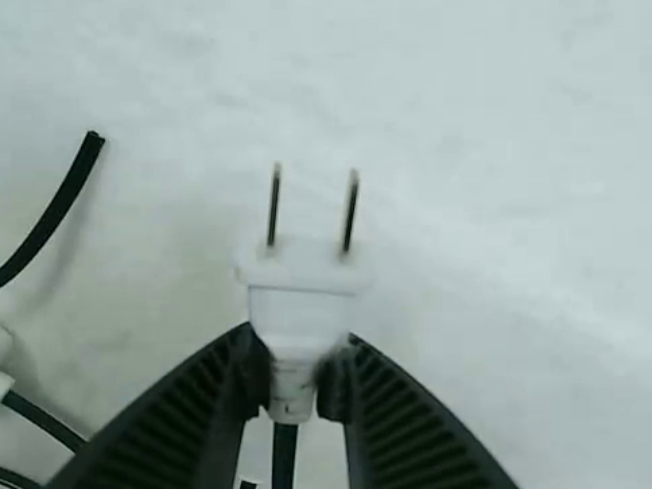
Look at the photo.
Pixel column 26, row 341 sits 18.8 cm from the camera.
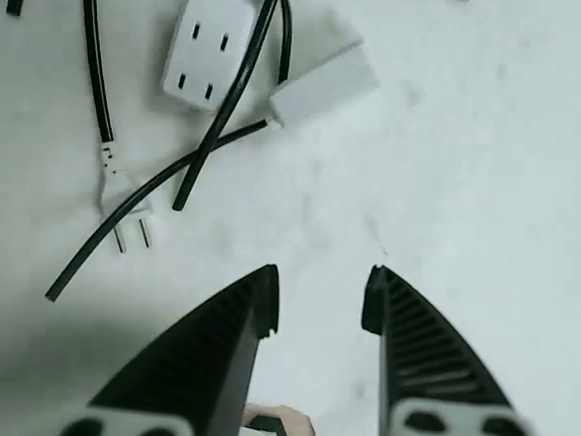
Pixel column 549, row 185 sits 22.8 cm from the camera.
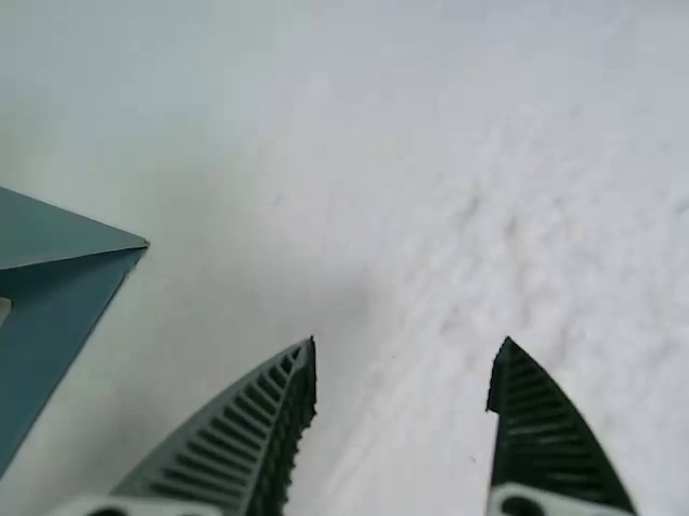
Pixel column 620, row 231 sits 19.2 cm from the camera.
